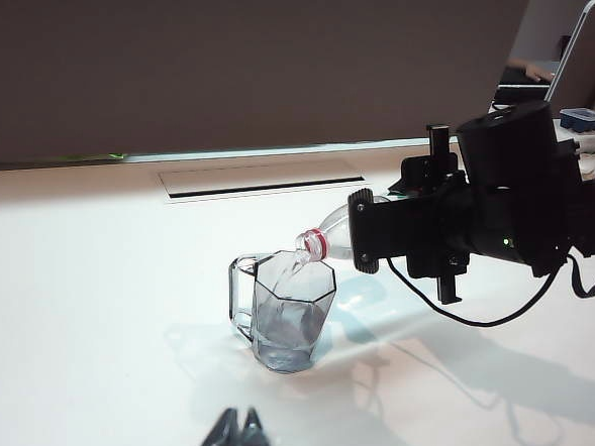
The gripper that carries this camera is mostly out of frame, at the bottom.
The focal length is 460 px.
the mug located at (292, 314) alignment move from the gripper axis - 1.3 cm to the right, 18.0 cm down
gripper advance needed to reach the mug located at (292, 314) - 27.0 cm
